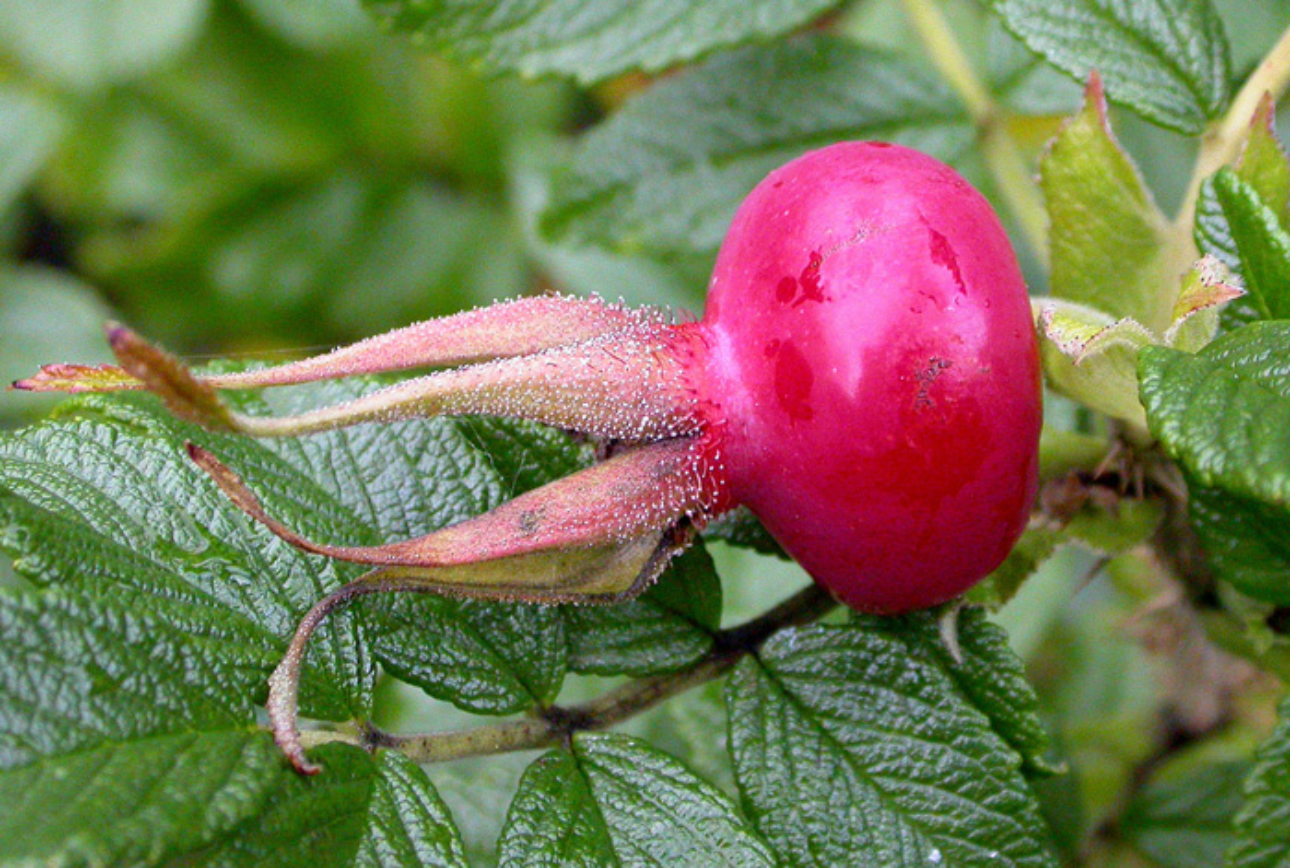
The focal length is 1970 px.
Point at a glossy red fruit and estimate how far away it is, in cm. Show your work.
Position in the image: (708, 408)
Opposite edges: (23, 386), (1032, 356)
Apparent span = √((1032 − 23)² + (386 − 356)²) = 1009 px
Physical span ≈ 4.9 cm
Depth = focal length × physical span ÷ apparent span = 1970 × 4.9 ÷ 1009 = 9.6 cm
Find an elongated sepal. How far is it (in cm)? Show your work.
Position in the image: (395, 345)
Opposite edges: (13, 384), (655, 317)
Apparent span = √((655 − 13)² + (384 − 317)²) = 645 px
Physical span ≈ 3.2 cm
Depth = focal length × physical span ÷ apparent span = 1970 × 3.2 ÷ 645 = 9.8 cm
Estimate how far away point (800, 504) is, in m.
0.097
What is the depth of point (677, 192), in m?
0.147
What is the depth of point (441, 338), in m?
0.096
